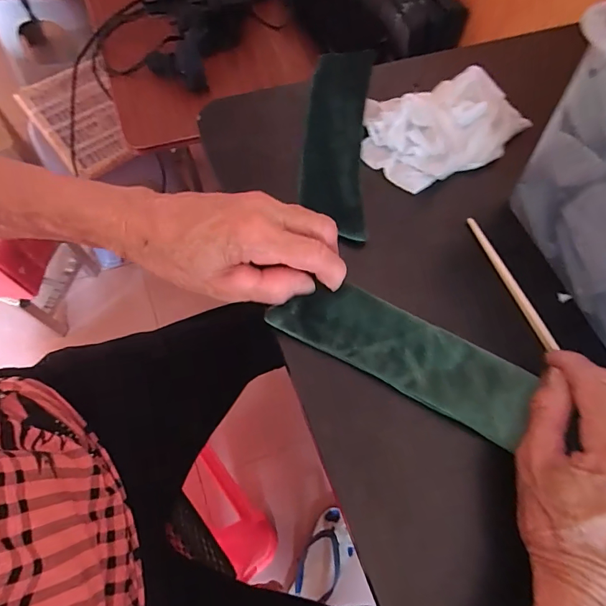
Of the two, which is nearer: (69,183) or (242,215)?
(242,215)

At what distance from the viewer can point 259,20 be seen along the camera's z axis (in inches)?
28.66

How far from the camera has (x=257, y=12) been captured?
0.738 m

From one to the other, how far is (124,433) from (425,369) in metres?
0.370

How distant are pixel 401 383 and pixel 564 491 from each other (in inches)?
3.99

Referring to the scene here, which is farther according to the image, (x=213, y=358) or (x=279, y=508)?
(x=279, y=508)

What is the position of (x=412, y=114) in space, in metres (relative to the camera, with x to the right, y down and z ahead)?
(0.091, -0.156, 0.341)

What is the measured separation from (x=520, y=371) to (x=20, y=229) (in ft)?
1.123

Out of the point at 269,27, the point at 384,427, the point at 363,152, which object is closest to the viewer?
the point at 384,427

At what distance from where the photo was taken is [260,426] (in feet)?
3.320

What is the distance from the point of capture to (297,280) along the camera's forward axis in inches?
10.18

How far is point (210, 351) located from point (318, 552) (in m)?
0.596

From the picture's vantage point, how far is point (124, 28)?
0.724m

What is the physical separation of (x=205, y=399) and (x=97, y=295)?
83.1 centimetres

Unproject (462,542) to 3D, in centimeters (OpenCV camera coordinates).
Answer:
(9.6, 14.3, 24.7)

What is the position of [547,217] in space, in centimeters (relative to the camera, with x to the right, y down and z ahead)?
(18.3, -6.4, 30.9)

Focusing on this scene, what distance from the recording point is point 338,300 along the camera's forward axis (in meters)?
0.294

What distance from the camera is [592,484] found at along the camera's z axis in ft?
0.676

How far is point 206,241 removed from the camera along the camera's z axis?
234mm

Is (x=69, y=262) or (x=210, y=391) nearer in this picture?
(x=210, y=391)

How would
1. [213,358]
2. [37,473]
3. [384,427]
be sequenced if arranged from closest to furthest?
[384,427] < [37,473] < [213,358]

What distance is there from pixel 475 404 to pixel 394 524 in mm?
89

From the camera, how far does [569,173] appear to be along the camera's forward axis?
10.93 inches
